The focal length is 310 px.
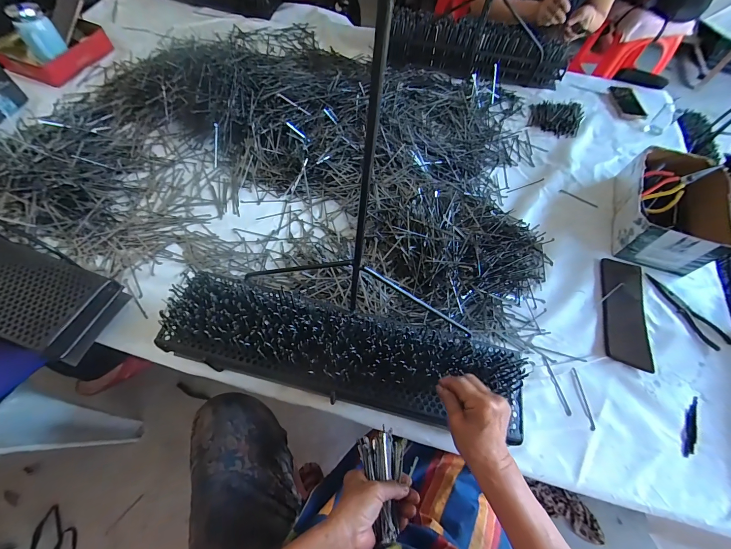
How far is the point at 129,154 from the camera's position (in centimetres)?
81.5

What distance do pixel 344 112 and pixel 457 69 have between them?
0.510 m

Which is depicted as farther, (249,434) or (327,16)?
(327,16)

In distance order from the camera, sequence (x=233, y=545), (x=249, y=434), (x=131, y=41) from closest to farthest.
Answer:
(x=233, y=545)
(x=249, y=434)
(x=131, y=41)

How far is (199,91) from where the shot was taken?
781 millimetres

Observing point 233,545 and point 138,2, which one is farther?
point 138,2

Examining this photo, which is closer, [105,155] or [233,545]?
[233,545]

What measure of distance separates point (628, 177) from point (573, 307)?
0.428 m

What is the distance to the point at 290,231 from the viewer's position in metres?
0.743

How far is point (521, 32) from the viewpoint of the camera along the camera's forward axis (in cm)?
101.7

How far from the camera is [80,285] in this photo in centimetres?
54.7

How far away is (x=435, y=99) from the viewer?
979 mm

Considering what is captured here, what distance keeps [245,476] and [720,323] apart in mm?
982

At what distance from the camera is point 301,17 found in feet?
4.037

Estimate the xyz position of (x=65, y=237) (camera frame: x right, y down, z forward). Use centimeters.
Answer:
(-64.8, -8.0, 67.2)

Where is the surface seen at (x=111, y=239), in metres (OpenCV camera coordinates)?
(-0.557, -0.077, 0.683)

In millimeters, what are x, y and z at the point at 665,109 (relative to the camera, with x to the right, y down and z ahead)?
(994, -545, 1031)

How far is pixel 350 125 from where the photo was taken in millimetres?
863

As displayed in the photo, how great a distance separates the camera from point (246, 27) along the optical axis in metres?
1.155

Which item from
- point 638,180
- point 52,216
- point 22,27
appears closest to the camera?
point 52,216

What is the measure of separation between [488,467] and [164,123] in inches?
40.65

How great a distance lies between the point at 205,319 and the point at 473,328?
0.498m

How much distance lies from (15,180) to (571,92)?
1561 millimetres
